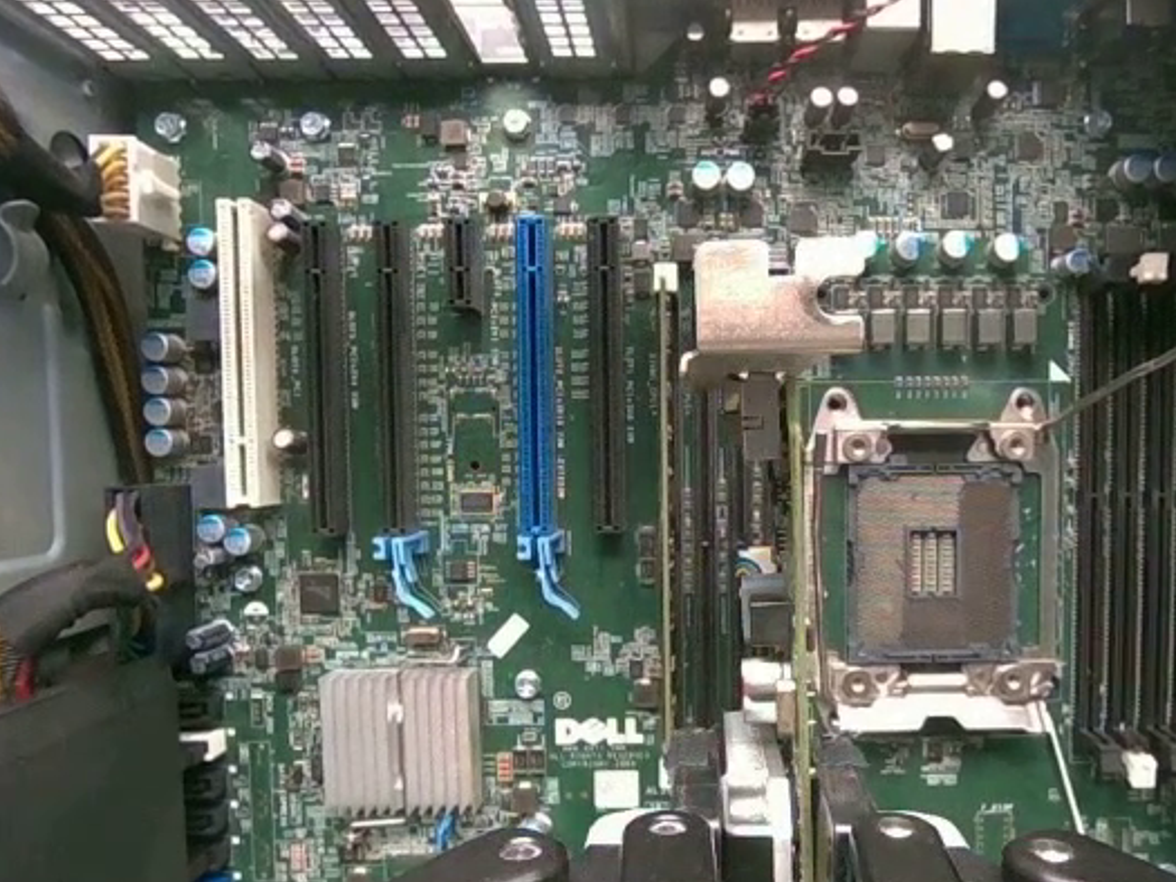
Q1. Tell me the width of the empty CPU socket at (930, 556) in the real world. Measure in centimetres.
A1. 4.9 cm

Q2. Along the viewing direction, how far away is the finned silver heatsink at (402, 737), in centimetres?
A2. 25.8 cm

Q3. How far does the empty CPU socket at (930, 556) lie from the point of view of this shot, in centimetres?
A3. 26.2 cm

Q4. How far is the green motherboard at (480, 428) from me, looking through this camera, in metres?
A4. 0.260 m

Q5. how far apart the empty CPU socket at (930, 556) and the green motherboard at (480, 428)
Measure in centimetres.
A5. 13.8 cm

